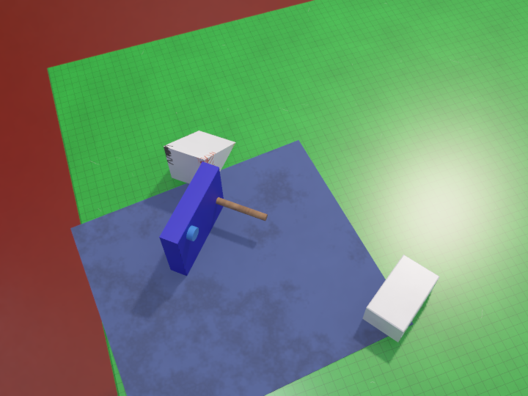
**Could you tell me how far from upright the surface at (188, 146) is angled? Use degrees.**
50

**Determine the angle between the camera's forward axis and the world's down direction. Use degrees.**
32

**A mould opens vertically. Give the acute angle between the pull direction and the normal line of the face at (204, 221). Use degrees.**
90

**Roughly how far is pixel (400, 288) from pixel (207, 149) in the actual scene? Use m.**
0.275

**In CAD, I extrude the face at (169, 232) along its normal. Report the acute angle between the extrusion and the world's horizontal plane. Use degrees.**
90

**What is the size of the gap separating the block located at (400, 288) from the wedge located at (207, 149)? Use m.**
0.237

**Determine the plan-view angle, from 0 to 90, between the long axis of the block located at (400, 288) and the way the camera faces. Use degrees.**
39

